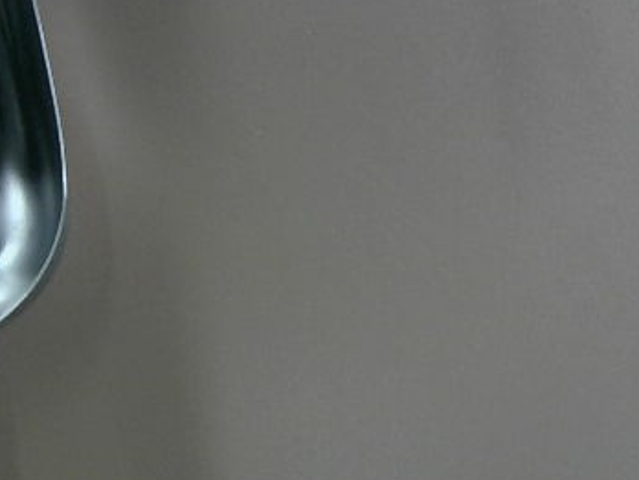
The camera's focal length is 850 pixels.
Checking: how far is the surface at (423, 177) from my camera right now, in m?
That's 0.303 m.
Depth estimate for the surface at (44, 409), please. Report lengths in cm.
Its depth is about 31.9 cm.
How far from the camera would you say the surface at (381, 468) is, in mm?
About 318 mm.
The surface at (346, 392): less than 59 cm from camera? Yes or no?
yes
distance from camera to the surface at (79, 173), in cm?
Approximately 30.8 cm.
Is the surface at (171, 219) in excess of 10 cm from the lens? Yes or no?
yes
